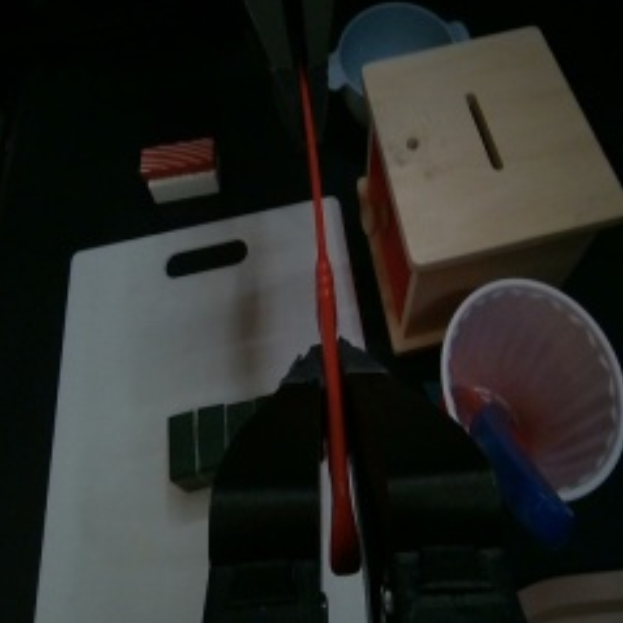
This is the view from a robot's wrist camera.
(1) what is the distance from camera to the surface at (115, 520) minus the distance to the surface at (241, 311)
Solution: Approx. -5.1 cm
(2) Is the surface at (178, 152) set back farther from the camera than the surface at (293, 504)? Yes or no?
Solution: Yes
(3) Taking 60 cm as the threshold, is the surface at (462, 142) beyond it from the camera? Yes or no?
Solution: No
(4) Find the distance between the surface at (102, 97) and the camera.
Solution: Approx. 45.7 cm
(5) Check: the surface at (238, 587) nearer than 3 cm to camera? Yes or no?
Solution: No
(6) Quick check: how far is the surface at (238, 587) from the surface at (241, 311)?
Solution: Approx. 29.6 cm
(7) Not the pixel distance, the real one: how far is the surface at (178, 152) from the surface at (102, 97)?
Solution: Approx. 14.9 cm
